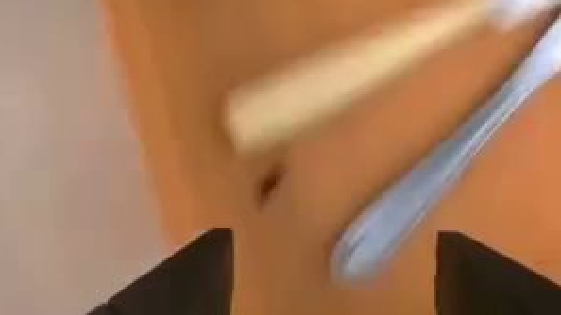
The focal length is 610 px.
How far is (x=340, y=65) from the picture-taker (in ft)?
0.72

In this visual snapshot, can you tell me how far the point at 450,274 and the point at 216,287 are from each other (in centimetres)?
3.7

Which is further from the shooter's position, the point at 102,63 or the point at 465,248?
the point at 102,63

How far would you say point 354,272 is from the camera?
22.4 centimetres

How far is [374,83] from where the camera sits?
0.22 metres

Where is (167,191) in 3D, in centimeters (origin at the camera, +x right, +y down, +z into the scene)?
(-3.9, 1.2, 21.4)

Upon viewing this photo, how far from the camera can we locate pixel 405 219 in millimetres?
222

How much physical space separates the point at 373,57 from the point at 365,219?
0.193 ft

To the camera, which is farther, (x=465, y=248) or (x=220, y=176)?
(x=220, y=176)

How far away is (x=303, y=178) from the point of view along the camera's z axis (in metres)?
0.22

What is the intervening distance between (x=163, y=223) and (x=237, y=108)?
48mm

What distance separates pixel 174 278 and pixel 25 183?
0.14 m

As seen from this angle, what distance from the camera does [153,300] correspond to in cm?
7.6

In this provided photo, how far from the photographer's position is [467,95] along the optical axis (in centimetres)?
22.8

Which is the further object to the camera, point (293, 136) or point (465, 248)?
point (293, 136)

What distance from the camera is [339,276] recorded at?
22.4 cm

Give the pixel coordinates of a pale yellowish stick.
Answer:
(386,63)

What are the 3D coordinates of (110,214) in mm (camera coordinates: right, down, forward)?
(-59, 19, 212)
